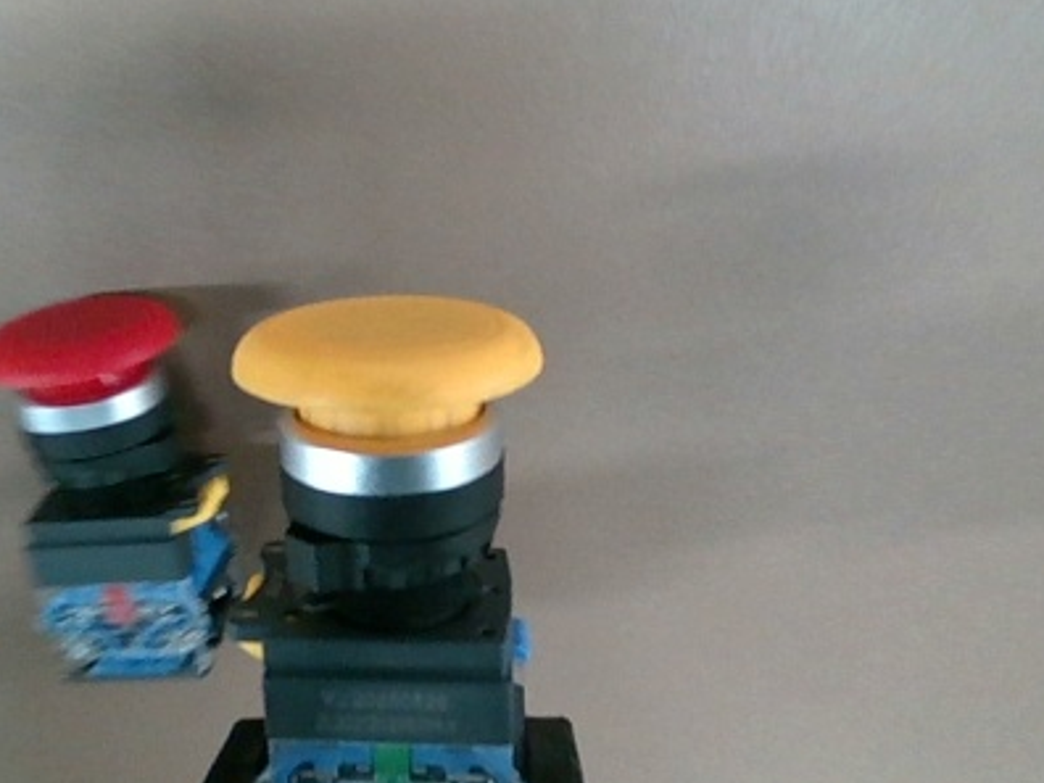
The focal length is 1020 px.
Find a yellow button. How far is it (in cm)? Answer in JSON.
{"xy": [388, 367], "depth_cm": 12.8}
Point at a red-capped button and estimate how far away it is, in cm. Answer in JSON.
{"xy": [88, 349], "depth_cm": 19.7}
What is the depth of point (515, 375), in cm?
13.2
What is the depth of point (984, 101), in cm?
19.7
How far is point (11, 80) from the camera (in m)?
0.205
